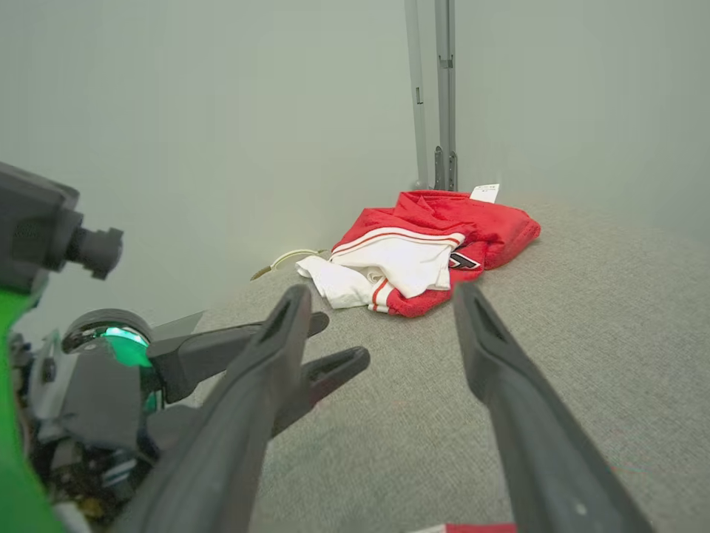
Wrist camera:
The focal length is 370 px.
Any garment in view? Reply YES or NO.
YES.
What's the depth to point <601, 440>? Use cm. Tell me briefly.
About 18.9 centimetres from the camera.
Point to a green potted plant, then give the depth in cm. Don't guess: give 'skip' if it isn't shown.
skip
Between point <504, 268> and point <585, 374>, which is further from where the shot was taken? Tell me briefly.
Looks like point <504, 268>.
